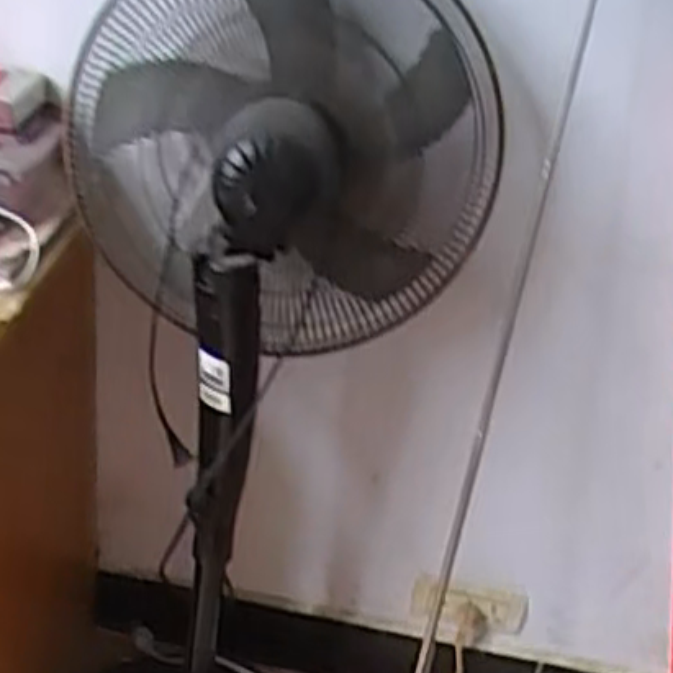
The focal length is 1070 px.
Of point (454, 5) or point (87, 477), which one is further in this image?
point (87, 477)

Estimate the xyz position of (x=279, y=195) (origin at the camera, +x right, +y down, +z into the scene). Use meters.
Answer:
(-0.055, -0.133, 1.025)

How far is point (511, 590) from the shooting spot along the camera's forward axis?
1.53 meters

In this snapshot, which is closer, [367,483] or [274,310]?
[274,310]

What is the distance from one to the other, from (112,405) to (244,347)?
391mm

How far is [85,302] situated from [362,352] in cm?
35.8

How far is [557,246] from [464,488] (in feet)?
1.08

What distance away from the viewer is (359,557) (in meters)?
1.49

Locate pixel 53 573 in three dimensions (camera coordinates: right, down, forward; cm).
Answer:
(-43.6, 36.6, 161.3)

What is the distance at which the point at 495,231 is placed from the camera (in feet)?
3.88

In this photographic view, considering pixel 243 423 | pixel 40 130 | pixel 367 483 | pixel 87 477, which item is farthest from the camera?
pixel 87 477

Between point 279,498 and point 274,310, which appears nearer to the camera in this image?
point 274,310

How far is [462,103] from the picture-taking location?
1175mm

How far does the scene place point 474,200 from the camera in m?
1.18

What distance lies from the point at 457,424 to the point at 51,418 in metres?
0.57

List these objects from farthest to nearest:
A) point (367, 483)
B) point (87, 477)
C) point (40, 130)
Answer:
point (87, 477) > point (367, 483) > point (40, 130)

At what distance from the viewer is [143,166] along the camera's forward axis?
45.26 inches

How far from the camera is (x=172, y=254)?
3.787 ft

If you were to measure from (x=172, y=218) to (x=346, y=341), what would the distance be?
0.24 metres

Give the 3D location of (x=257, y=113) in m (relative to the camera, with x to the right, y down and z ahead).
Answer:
(-0.078, -0.219, 1.066)

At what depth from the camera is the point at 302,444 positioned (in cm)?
135.3

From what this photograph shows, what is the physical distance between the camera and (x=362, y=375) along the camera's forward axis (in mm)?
1252

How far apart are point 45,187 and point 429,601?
78.2 centimetres
